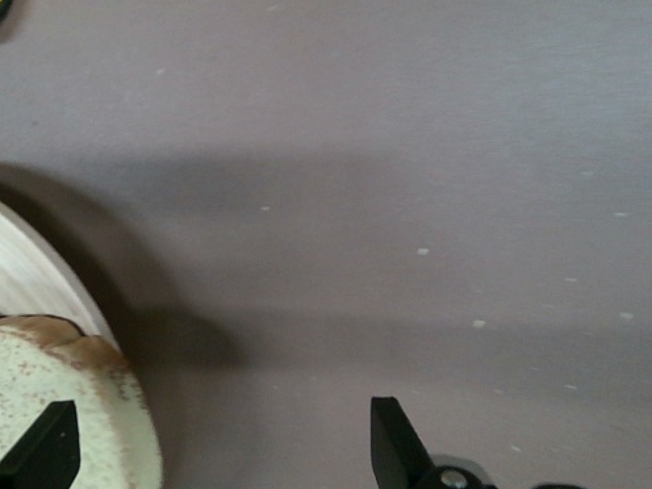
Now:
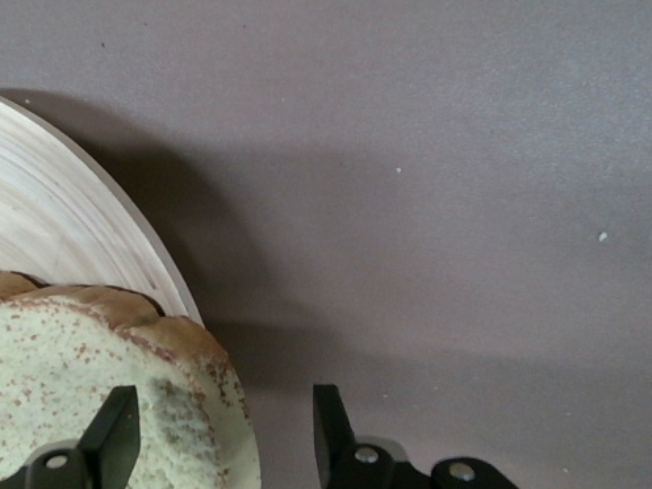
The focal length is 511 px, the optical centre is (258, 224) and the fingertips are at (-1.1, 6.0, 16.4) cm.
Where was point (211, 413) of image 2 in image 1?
[112, 407]
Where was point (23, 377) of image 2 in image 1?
out of view
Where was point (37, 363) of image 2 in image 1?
out of view
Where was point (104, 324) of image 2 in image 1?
[36, 345]
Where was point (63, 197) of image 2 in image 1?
[5, 249]
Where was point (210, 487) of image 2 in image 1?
[117, 462]
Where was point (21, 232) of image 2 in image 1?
out of view
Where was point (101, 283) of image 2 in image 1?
[41, 312]
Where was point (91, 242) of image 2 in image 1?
[29, 282]
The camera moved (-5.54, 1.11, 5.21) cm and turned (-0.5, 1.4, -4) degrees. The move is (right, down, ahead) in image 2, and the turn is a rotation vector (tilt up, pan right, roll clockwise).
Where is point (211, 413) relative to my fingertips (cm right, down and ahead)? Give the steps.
In image 1: (112, 407)
Lens distortion: small
Without the rotation = (112, 407) rotated by (0.5, -1.4, 4) degrees = (87, 392)
Shift in x = 87 - 211 = -124 px
Pixels from centre = 87 - 258 = -171 px
Depth = (focal length * move right - pixels from centre * move ahead) / shift = (511 * (-5.54) - (-171) * 5.21) / (-124) = (-2830.94 - (-890.91)) / (-124) = -1940.03 / (-124) = 15.6 cm
Right of the camera = (x - centre x) * depth / focal length = (211 - 258) * 15.6 / 511 = -1.4 cm
Down from the camera = (y - centre y) * depth / focal length = (413 - 224) * 15.6 / 511 = 5.8 cm
From the fingertips = (right, down, depth) - fingertips = (-1.4, 5.8, 15.6) - (-1.1, 6.0, 16.4) = (-0.3, -0.2, -0.8) cm
Would closing now pinch that exact spot? yes
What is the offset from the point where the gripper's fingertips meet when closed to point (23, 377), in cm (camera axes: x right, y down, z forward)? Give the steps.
In image 1: out of view, so can't triangulate
Depth by eye: about 19.3 cm
Right of the camera: about -9.0 cm
Down from the camera: about 5.9 cm
From the fingertips = (right, down, depth) - fingertips = (-9.0, 5.9, 19.3) - (-1.1, 6.0, 16.4) = (-7.9, -0.1, 2.9) cm
Would closing now pinch that exact spot? no
